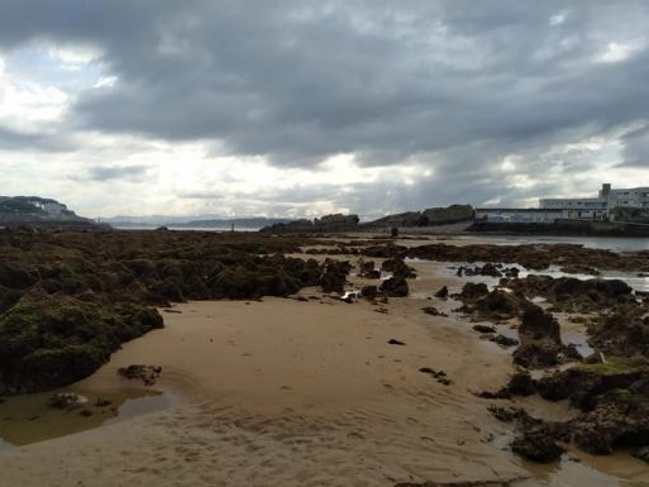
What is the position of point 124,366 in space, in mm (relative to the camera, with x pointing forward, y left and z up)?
(9109, 3477, -2135)

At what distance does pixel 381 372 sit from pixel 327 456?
3.55 m

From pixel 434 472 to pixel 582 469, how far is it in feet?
6.00

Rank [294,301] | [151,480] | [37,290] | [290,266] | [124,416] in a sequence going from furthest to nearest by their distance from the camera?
1. [290,266]
2. [294,301]
3. [37,290]
4. [124,416]
5. [151,480]

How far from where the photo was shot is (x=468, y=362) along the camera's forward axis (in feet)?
35.3

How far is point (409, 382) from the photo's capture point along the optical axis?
901cm

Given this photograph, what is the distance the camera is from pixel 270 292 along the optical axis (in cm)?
1919

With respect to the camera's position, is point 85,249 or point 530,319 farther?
point 85,249

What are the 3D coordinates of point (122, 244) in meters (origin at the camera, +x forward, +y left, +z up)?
(35.10, 13.57, -0.09)

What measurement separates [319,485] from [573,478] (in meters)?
2.91

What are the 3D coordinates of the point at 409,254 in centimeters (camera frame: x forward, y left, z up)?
(4508, -720, -98)

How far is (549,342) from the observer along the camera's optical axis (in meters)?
12.1

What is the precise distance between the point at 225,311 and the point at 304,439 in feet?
29.4

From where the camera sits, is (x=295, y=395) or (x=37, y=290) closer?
(x=295, y=395)

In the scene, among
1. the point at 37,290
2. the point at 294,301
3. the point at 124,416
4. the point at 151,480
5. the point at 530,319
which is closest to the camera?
the point at 151,480

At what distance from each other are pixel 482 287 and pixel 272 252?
76.2ft

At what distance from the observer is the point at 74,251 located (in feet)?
79.2

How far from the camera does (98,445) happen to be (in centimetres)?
616

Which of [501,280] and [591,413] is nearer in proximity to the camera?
[591,413]

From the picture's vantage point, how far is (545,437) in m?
6.62

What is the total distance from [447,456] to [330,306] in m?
10.9

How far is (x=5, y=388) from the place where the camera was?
8.07m

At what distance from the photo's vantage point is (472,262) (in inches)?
1567
